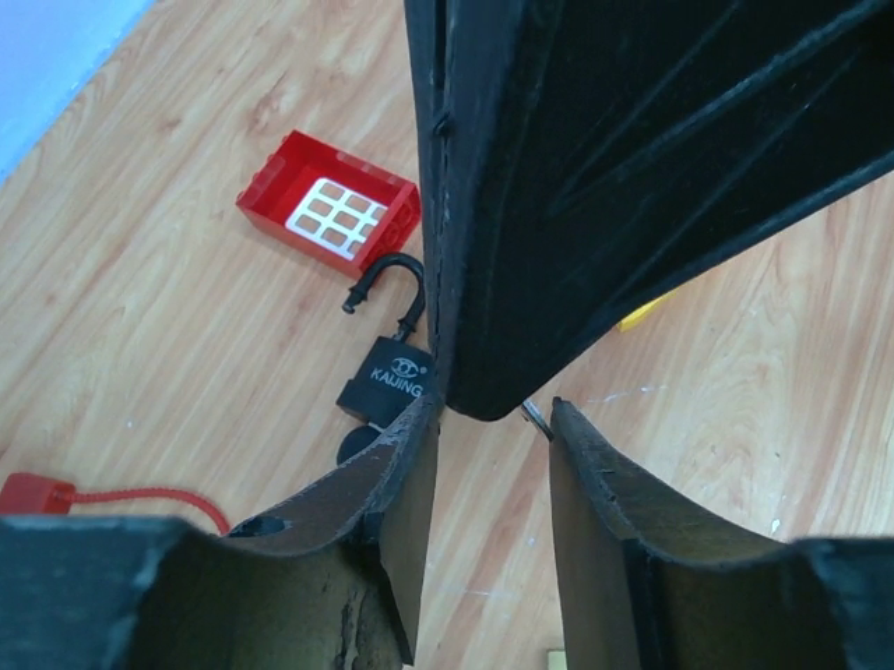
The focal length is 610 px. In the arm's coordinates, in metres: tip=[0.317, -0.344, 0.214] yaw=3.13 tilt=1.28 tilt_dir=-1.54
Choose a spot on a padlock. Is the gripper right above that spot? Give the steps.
Padlock: pixel (391, 380)
Spot straight below the gripper: (494, 411)
Offset right in the image ≈ -0.080 m
Offset up in the image ≈ 0.065 m
Image right, in the arm's axes = (cos(yaw), sin(yaw)) = (cos(3.13), sin(3.13)) = (-1.000, 0.012)
Image up, in the arm's axes = (-sin(yaw), cos(yaw)) = (-0.012, -1.000)
Move = offset right * image right + offset up * image up = -0.080 * (-1.000, 0.012) + 0.065 * (-0.012, -1.000) = (0.079, -0.066) m
Target = tip + move = (0.317, -0.344) + (0.079, -0.066) = (0.396, -0.410) m
Length of the move = sqrt(0.079^2 + (-0.066)^2) = 0.103 m
Lined up (within 0.02 m)? 0.103 >= 0.02, so no
